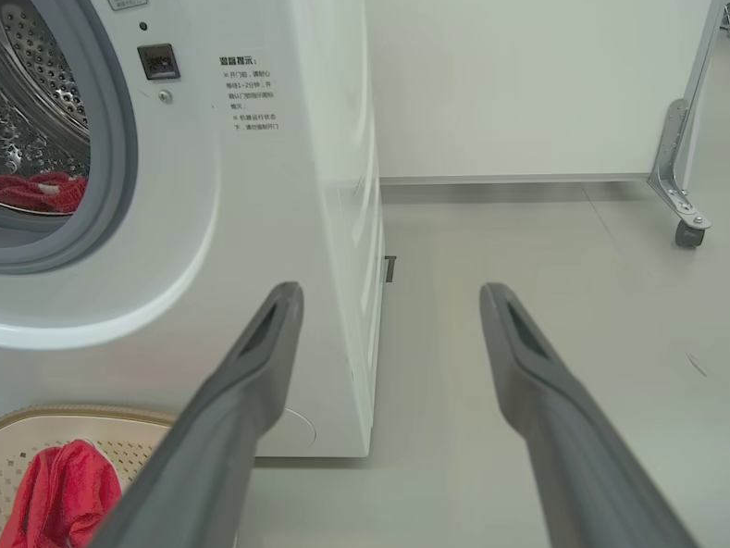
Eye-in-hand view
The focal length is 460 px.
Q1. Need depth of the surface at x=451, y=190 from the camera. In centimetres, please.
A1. 107.4

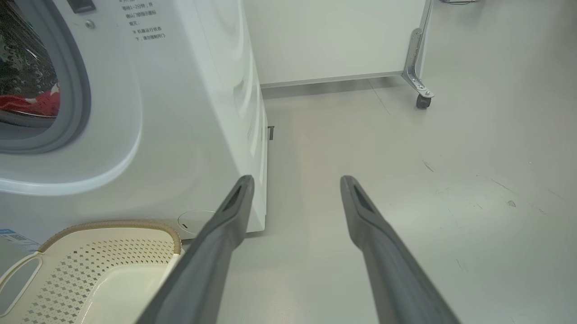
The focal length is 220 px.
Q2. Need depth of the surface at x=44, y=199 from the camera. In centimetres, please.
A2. 35.2

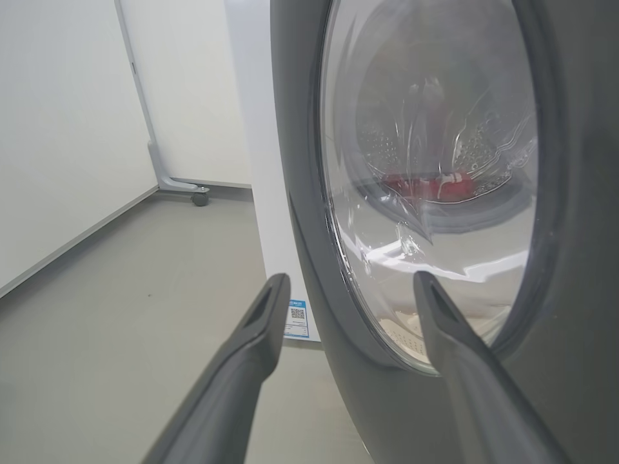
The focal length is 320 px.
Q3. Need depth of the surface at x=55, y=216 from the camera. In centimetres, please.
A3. 87.7

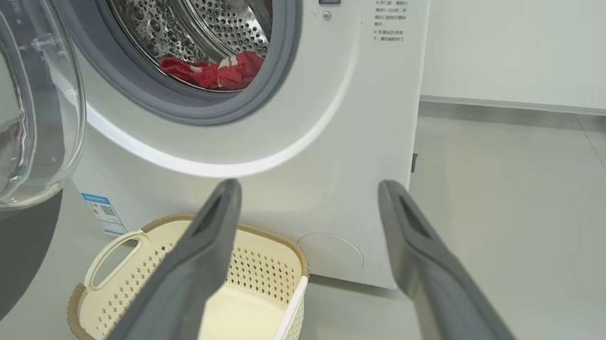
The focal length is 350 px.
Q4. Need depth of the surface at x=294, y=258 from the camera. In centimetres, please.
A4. 48.7

